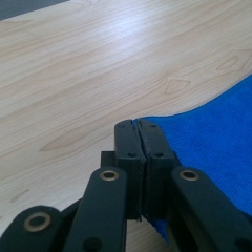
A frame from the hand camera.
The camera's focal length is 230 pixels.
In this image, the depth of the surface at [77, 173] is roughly 17.3 centimeters.
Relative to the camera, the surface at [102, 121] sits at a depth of 20.0 centimeters.
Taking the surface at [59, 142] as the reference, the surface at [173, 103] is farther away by 3.3 centimeters.
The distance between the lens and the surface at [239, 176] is 18.1 centimeters.
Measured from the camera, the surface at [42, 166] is 17.3 centimeters away.
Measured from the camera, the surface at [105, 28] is 26.8 centimeters away.
